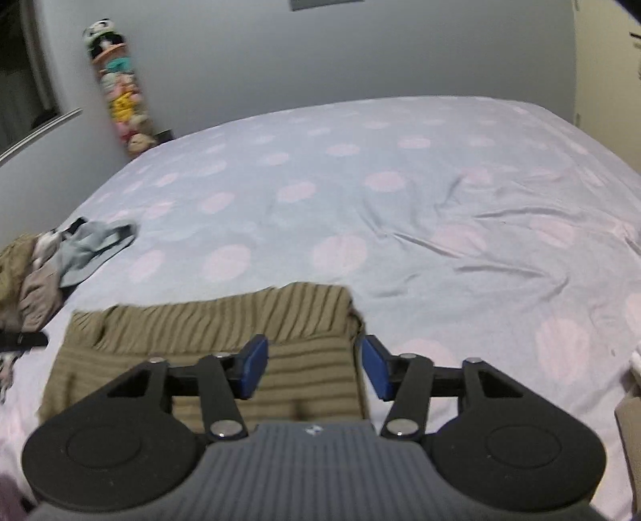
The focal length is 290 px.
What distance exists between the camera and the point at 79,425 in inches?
1.77

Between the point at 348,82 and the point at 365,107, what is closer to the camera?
the point at 365,107

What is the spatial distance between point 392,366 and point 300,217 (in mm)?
345

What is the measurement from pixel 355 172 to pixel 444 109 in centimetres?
50.9

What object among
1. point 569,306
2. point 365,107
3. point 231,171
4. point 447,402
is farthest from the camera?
point 365,107

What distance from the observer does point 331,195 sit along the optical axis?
0.450 meters

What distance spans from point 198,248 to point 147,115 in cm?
194.3

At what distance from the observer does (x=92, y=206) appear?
0.751m

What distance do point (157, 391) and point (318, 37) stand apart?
1.759 metres

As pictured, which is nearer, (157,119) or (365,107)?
(365,107)

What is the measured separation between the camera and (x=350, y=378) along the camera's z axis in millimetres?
210

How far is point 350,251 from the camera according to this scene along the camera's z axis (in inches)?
13.60

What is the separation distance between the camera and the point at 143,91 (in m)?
1.559

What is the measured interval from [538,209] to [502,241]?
123 mm

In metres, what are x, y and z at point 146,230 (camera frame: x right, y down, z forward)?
(-0.316, -0.070, 0.501)

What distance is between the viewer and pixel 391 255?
12.87 inches

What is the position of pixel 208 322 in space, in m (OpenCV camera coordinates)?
(-0.108, 0.056, 0.289)

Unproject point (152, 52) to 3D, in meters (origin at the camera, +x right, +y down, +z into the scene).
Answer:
(-1.053, -1.399, 1.364)

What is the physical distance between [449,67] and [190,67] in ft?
5.018

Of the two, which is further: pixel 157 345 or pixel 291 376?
pixel 157 345

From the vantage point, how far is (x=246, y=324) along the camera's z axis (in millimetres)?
276

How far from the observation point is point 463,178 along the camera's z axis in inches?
16.74

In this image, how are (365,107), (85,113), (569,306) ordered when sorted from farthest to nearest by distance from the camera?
1. (85,113)
2. (365,107)
3. (569,306)
